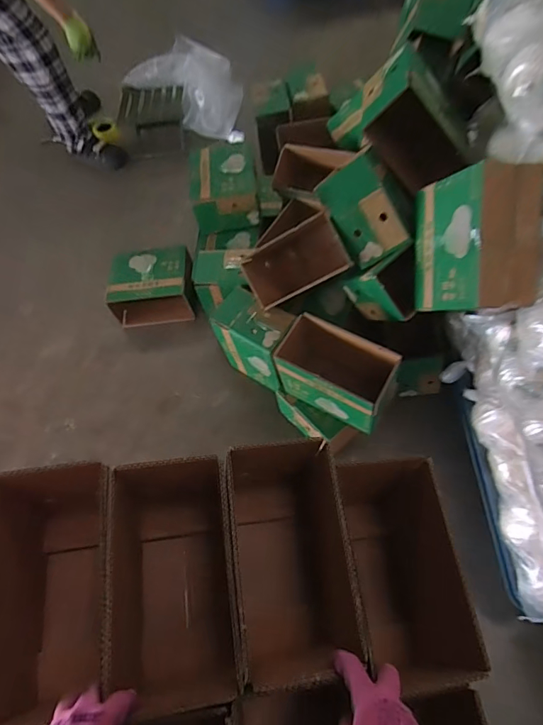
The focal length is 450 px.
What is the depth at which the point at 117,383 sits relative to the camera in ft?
5.030

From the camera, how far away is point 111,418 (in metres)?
1.469

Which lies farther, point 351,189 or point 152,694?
point 351,189

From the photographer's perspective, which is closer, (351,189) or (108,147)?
(351,189)

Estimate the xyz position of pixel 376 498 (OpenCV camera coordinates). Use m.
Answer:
(0.175, 0.227, 0.727)

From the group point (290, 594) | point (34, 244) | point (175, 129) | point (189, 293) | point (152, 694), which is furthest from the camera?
point (175, 129)

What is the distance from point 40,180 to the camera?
212.1 centimetres

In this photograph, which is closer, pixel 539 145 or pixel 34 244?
pixel 539 145

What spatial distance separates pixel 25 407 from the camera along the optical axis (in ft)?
4.849

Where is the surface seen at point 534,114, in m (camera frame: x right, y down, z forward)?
(0.526, -0.489, 0.927)

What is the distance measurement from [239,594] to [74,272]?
1.634 metres

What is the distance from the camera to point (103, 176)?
2.087 meters

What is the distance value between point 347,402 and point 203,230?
0.852 metres

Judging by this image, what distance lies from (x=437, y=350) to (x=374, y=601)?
2.410 feet

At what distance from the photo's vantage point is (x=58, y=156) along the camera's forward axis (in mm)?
2127

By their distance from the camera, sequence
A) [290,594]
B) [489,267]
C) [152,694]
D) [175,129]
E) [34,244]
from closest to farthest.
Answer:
[152,694] → [290,594] → [489,267] → [34,244] → [175,129]

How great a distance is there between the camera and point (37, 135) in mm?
2169

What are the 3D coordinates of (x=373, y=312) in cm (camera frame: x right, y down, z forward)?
(27.2, -12.8, 119.8)

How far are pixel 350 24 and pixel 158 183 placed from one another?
4.420ft

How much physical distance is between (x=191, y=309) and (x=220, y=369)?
0.239m

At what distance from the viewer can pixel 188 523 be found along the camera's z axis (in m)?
0.725

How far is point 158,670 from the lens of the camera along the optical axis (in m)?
0.632

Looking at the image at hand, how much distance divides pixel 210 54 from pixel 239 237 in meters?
0.977
